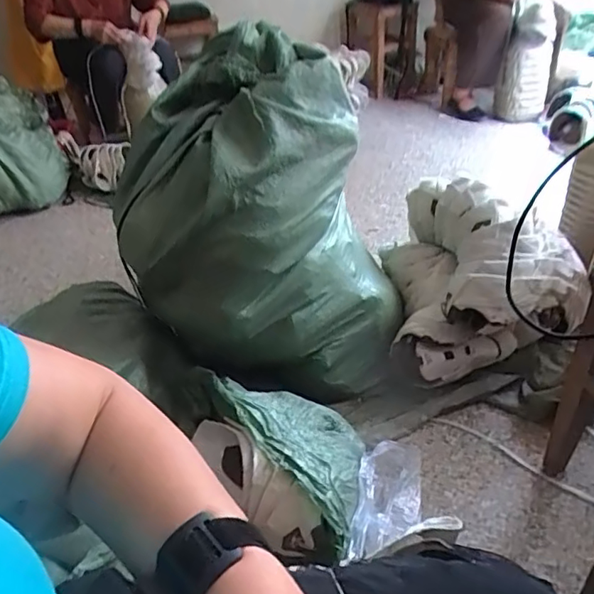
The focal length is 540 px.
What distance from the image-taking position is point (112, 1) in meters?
2.049

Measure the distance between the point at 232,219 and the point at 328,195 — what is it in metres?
0.183

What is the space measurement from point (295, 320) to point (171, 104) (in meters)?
0.478

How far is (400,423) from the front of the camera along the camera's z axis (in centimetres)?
102.0

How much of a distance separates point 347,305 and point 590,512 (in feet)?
1.686

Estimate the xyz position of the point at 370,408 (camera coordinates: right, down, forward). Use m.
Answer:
(0.144, 0.218, 1.067)

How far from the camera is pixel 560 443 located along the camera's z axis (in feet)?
2.868

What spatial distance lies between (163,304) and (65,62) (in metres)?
1.698

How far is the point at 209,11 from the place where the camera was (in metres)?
2.510

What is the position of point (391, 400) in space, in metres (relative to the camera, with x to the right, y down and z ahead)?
(0.185, 0.202, 1.060)

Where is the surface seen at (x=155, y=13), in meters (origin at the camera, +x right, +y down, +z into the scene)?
(-0.537, -1.072, 2.058)

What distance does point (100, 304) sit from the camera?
1064mm

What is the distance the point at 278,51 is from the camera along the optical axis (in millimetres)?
992

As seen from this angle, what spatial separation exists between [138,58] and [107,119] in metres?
0.276

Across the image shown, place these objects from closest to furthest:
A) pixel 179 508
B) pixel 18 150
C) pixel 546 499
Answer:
1. pixel 179 508
2. pixel 546 499
3. pixel 18 150

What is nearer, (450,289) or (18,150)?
(450,289)

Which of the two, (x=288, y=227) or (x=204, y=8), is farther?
(x=204, y=8)

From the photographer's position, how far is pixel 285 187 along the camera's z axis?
0.883 meters

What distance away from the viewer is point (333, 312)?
1006mm

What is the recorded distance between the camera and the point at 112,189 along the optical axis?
1968mm

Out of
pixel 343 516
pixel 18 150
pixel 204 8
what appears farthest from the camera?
pixel 204 8

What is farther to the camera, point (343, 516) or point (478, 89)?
point (478, 89)

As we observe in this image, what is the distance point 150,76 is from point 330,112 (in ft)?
4.414
